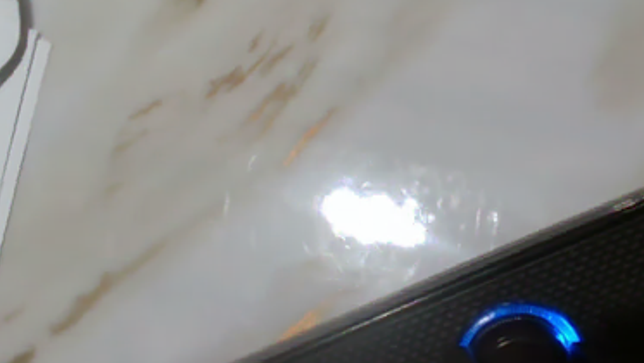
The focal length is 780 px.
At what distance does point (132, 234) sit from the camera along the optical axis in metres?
0.305

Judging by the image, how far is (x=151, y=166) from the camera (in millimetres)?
307

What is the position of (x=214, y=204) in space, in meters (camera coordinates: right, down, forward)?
(-0.040, 0.009, 0.300)

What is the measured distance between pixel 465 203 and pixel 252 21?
107 mm

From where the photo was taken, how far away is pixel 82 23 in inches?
12.60

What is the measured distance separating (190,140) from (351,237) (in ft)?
0.238

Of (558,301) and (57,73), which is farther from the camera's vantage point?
(57,73)

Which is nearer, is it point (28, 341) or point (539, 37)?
point (539, 37)

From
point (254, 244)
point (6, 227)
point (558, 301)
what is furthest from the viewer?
point (6, 227)

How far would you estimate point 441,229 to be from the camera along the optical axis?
28.1cm

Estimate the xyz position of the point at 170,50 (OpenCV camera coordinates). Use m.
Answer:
(-0.058, -0.050, 0.311)

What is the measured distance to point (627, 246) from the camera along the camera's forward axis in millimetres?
185

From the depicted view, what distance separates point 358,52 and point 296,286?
9.0 centimetres

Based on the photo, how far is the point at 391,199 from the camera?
0.286m

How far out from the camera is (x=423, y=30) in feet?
0.958

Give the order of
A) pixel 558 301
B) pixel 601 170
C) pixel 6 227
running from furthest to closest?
pixel 6 227, pixel 601 170, pixel 558 301

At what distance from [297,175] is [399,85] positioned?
5.1 centimetres

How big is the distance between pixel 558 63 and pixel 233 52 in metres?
0.123

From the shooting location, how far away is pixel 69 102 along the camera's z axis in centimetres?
31.6

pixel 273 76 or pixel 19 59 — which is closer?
pixel 273 76

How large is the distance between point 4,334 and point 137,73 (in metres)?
0.111

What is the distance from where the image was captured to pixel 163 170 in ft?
1.002

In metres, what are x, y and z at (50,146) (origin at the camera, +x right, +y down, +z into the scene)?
(-0.104, -0.013, 0.316)
